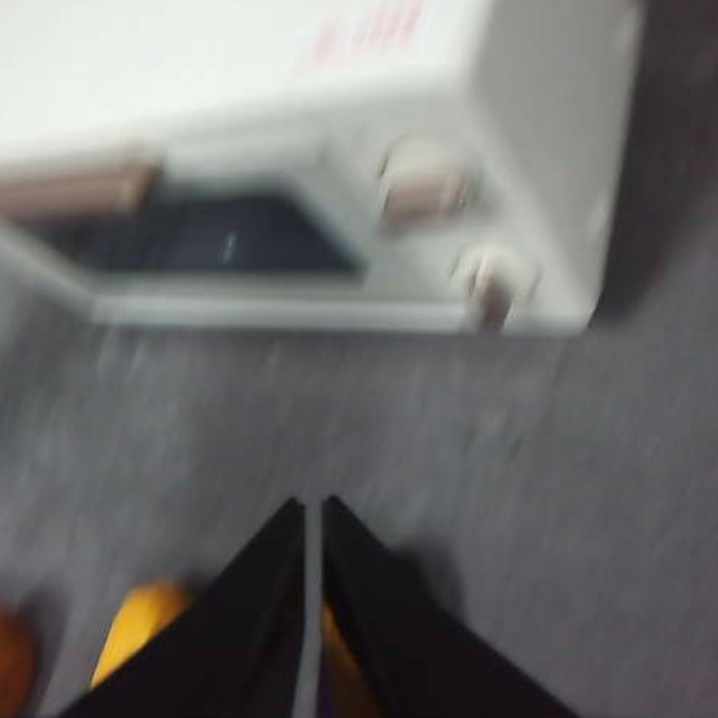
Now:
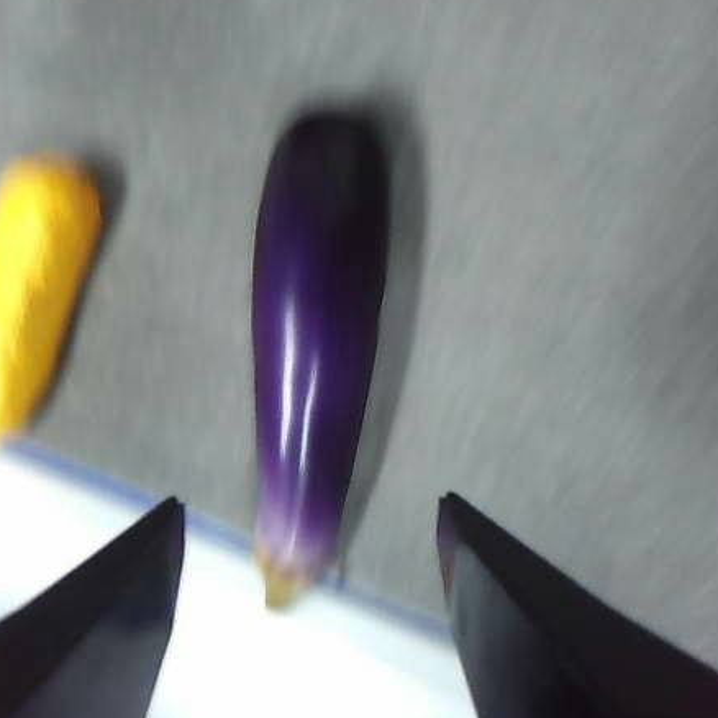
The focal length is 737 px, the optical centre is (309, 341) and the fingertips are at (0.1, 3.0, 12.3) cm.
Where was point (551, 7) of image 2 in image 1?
[552, 482]
